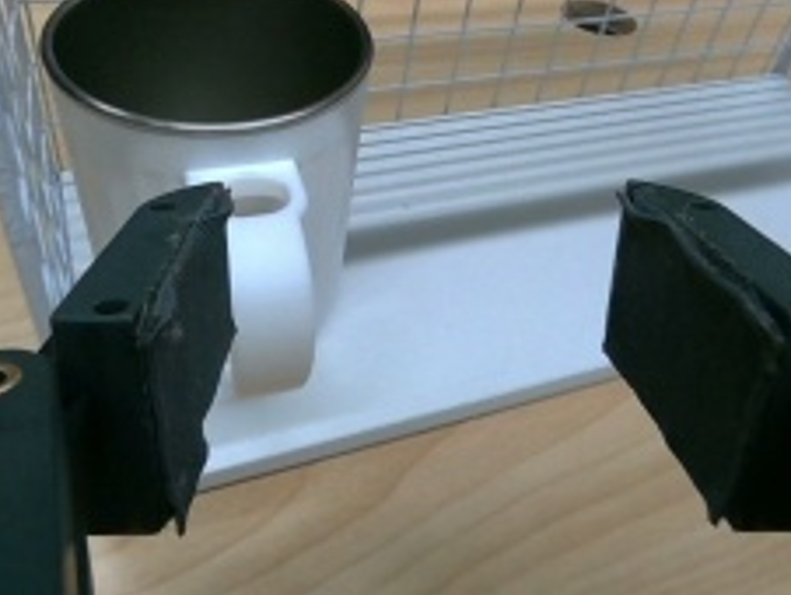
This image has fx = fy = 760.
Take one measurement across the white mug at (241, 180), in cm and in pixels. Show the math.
Actual size ≈ 7.3 cm
Endpoints: (71, 155), (348, 196)
Apparent size = sqrt((348 - 71)^2 + (196 - 155)^2) = 280 px
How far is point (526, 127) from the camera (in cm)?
36.8
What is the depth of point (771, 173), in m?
0.362
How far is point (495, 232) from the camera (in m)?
0.313
